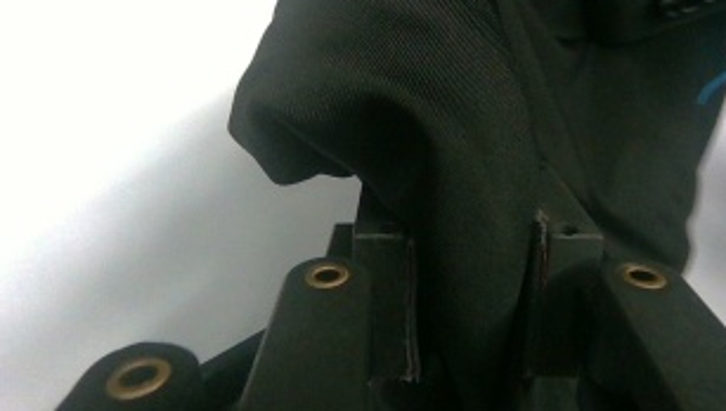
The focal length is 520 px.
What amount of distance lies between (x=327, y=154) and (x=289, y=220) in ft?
0.416

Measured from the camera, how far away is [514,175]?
8.3cm

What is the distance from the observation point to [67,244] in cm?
19.1

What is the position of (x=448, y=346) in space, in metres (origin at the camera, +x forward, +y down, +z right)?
(0.086, 0.023, 0.014)

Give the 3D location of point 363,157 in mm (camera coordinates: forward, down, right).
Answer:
(86, -8, 0)

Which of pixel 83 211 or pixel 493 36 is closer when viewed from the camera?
pixel 493 36

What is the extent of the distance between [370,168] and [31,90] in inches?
7.72

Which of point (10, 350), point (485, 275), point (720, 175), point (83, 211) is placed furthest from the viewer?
point (720, 175)

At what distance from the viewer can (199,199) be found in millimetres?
209

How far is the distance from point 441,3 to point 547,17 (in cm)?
8.0

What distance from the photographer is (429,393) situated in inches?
3.53

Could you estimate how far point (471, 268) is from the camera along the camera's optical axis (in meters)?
0.082

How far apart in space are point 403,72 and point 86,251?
6.10 inches

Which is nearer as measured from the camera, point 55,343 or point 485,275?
point 485,275

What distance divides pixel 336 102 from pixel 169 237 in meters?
0.137

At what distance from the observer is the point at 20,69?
0.225 m

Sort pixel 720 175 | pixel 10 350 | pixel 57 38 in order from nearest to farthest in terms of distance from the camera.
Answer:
1. pixel 10 350
2. pixel 57 38
3. pixel 720 175

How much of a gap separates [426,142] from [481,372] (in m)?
0.039

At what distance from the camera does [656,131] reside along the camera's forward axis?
0.521ft

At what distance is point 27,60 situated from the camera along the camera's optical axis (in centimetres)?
22.8

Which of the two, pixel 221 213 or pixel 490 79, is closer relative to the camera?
pixel 490 79

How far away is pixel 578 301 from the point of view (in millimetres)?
79

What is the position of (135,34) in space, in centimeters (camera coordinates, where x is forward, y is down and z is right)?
(24.6, -8.1, -10.6)
